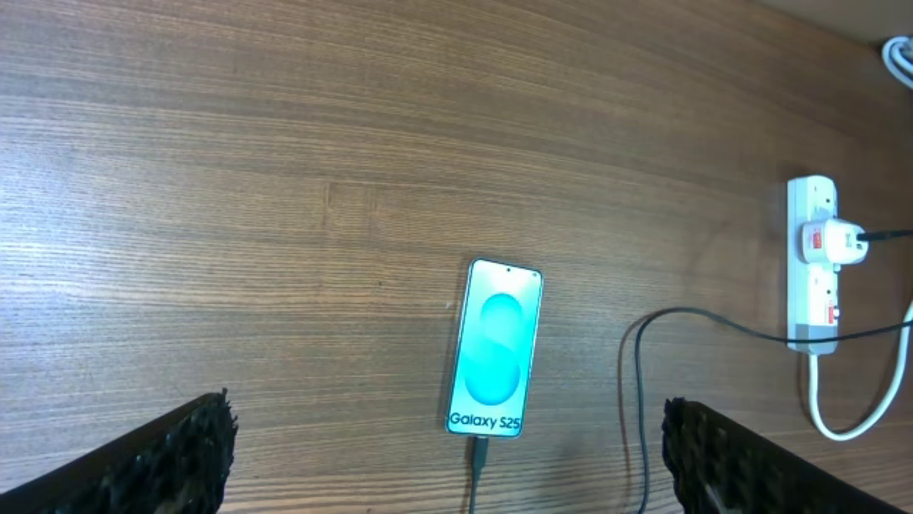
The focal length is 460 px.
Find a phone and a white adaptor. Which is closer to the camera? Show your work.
Phone: at (500, 320), depth ≈ 39.7 cm
White adaptor: at (825, 247), depth ≈ 49.7 cm
Depths: 39.7 < 49.7
Closer to the camera: phone
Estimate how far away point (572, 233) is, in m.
0.439
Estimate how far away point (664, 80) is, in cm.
49.4
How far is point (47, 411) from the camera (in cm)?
28.9
